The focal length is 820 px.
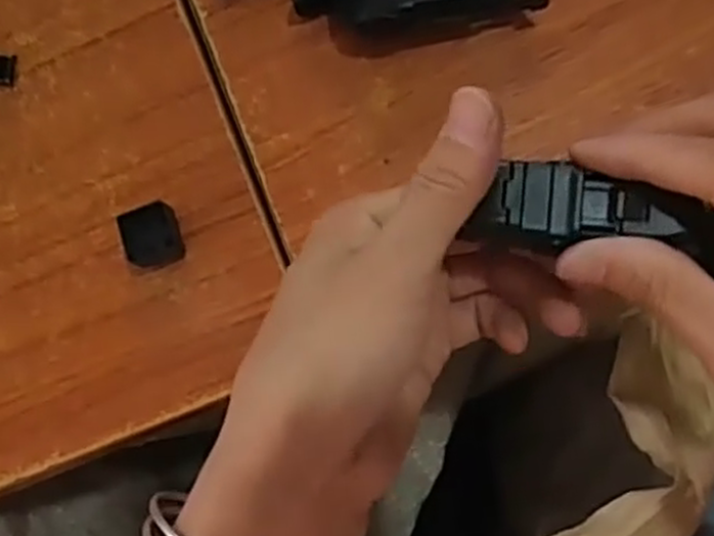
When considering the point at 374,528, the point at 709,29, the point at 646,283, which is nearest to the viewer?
the point at 646,283

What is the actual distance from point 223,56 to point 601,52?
0.148 m

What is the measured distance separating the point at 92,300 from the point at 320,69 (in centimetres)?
12.9

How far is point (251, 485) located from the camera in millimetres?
201

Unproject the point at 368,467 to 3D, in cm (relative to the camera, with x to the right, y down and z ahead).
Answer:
(0.3, 5.4, 21.8)

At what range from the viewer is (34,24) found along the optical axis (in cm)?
34.2

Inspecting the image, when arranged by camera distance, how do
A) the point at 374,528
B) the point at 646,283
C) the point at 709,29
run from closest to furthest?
the point at 646,283 < the point at 709,29 < the point at 374,528

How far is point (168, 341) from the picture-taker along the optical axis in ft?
1.044

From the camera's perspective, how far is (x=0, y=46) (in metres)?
0.341

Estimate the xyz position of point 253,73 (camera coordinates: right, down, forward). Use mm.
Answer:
(-41, -77, 328)

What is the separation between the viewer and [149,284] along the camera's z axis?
1.049 feet

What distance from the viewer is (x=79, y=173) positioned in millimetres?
329

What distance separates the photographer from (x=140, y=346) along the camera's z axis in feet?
1.046

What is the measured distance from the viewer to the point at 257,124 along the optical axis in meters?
0.325

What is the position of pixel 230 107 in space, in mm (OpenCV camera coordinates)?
(-50, -63, 327)

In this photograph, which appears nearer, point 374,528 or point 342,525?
point 342,525

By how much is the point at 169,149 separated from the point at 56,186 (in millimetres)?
48

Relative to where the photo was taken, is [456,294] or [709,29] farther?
[709,29]

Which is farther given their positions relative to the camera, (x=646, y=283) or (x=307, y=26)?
(x=307, y=26)

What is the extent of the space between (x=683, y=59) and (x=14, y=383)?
28.7cm

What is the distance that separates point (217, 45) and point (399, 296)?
0.173 metres

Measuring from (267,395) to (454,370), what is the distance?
22.4cm

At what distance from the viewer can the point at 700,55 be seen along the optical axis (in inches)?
12.36
